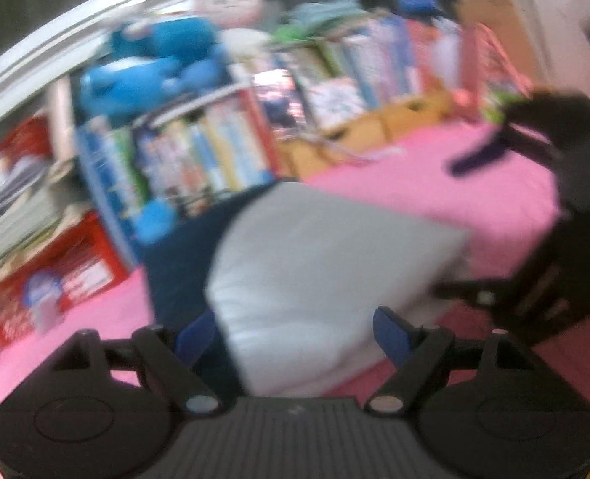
What's the straight distance from the folded white garment at (317, 267) over to the dark navy garment at (178, 276)? (Unit: centimetres)
~12.8 cm.
Which is nearer in depth, the folded white garment at (317, 267) or the dark navy garment at (178, 276)?
The folded white garment.
Looking at this photo, what's the depth of the pink bedspread at (422, 183)? (Unit: centimetres)
~41.4 cm.
So how far away from us is the point at (430, 201) in this picture? (Unit: centimetres)
~35.7 cm.
How far does the camera sit from the point at (185, 32)? (Unit: centimetres)
~47.6 cm.
